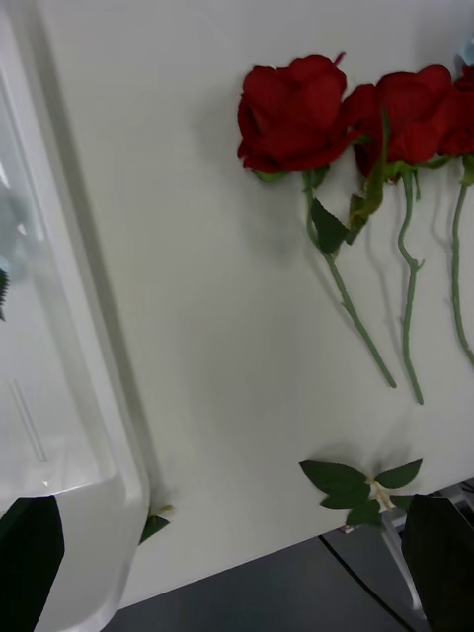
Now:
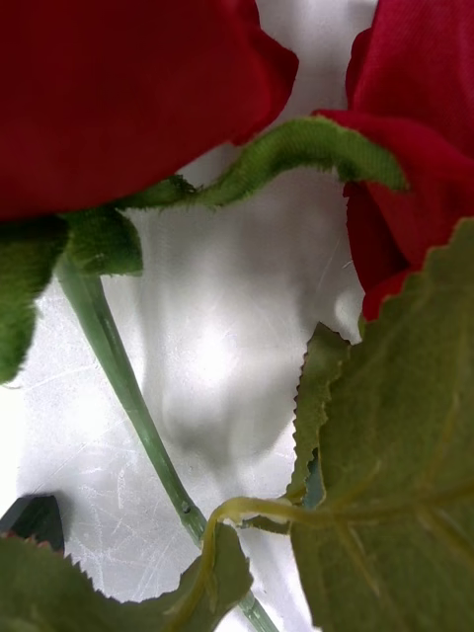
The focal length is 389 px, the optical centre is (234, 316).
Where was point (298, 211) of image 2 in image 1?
[343, 159]
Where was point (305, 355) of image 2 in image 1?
[349, 204]
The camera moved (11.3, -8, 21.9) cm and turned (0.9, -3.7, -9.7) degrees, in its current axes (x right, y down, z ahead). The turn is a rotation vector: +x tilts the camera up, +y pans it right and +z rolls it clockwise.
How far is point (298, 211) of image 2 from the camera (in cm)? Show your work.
Same point in image 1: (343, 159)
Lens distortion: small
With the camera's turn undone = (343, 159) rotated by (-0.9, 3.7, 9.7) degrees = (395, 186)
Parallax in x = 395 - 298 = 97 px
Pixels from centre = 395 - 234 = 161 px
Depth = (focal length × move right - pixels from centre × move ahead) / parallax = (389 × 11.3 - 161 × 21.9) / 97 = (4395.7 - 3525.9) / 97 = 869.8 / 97 = 9.0 cm
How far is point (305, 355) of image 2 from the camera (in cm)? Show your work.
Same point in image 1: (349, 204)
Lens distortion: small
With the camera's turn undone = (349, 204) rotated by (-0.9, 3.7, 9.7) degrees = (393, 232)
Parallax in y = 232 - 355 = -123 px
Pixels from centre = 232 - 316 = -84 px
Depth = (focal length × move down - pixels from centre × move ahead) / parallax = (389 × (-8) - (-84) × 21.9) / (-123) = (-3112 - (-1839.6)) / (-123) = -1272.4 / (-123) = 10.3 cm
